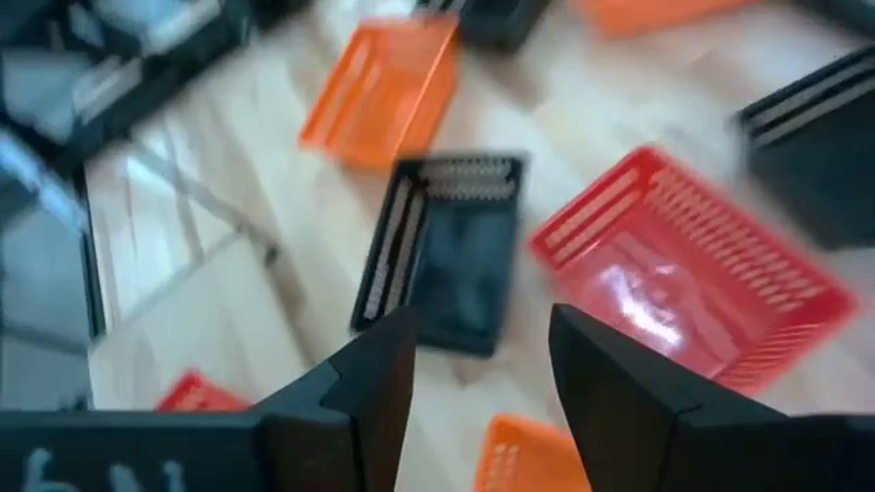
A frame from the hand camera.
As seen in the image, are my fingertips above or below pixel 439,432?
above
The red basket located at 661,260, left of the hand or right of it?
right
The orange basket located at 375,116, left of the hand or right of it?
left
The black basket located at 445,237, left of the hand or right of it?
left
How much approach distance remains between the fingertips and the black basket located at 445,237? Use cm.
27.9 centimetres
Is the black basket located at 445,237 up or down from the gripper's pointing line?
down
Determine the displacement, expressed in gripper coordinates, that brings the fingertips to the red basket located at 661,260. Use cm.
right 14.9 centimetres / down 6.9 centimetres / forward 20.9 centimetres
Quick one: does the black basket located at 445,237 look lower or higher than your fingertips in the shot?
higher
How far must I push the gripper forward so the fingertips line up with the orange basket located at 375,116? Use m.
0.404 metres
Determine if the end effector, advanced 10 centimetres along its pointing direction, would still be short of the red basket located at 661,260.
yes
